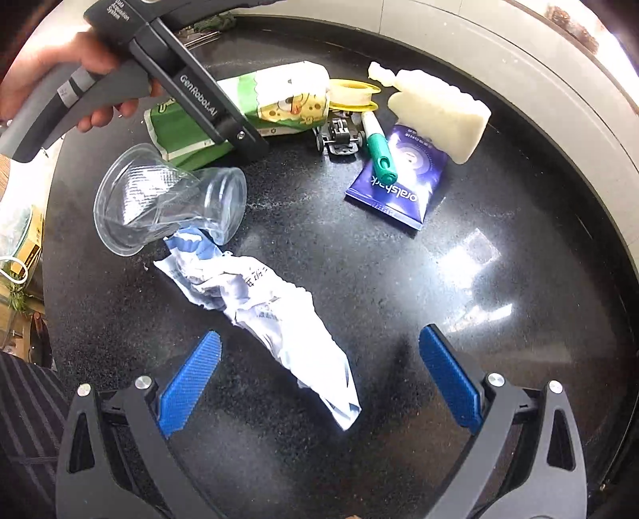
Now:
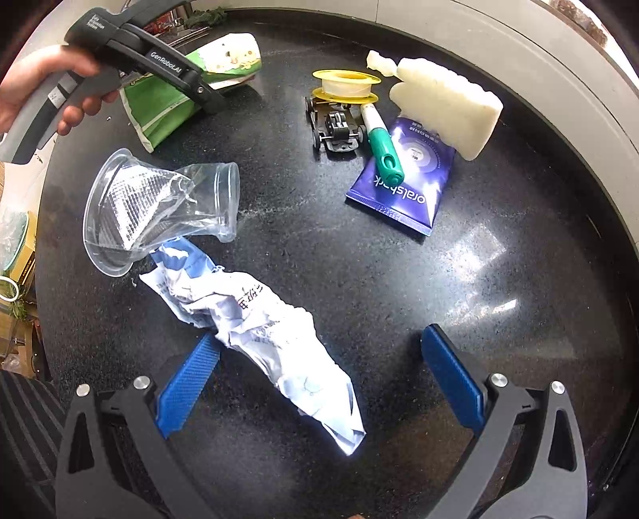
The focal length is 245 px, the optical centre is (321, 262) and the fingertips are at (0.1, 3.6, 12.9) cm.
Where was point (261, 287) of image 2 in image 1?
[266, 269]
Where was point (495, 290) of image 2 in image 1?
[484, 283]
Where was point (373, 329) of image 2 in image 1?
[367, 312]
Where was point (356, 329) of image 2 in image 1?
[352, 311]
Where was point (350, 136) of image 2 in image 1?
[351, 141]
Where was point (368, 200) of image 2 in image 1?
[365, 197]
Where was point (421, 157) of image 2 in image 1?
[414, 160]
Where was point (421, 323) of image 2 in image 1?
[412, 308]
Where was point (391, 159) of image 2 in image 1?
[387, 161]
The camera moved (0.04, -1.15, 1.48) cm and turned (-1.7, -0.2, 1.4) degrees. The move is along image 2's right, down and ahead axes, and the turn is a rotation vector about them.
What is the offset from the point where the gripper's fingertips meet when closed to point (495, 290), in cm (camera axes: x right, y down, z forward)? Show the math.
In image 1: (484, 283)
Lens distortion: too large to triangulate
Depth: about 13.2 cm
Right of the camera: about 11.5 cm
Down from the camera: about 1.8 cm
From the fingertips = (right, down, depth) - fingertips = (11.5, 1.8, 13.2) - (0.1, 3.6, 12.9) = (11.4, -1.8, 0.3) cm
Between the fingers? no
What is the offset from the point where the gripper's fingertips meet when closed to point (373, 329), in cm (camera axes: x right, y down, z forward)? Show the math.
In image 1: (367, 312)
Lens distortion: small
Corrected for the turn = (367, 312) rotated by (1.7, 0.2, -1.4) degrees = (369, 303)
Disparity in y = 303 - 329 = -26 px
Pixels from centre = 303 - 262 = 41 px
Depth = (focal length * move down - pixels from centre * move ahead) / disparity = (245 * (-1.15) - 41 * 1.48) / (-26) = (-281.75 - 60.68) / (-26) = -342.43 / (-26) = 13.2 cm
Right of the camera: about 2.9 cm
Down from the camera: about 3.8 cm
From the fingertips = (right, down, depth) - fingertips = (2.9, 3.8, 13.2) - (0.1, 3.6, 12.9) = (2.8, 0.2, 0.3) cm
Between the fingers? maybe
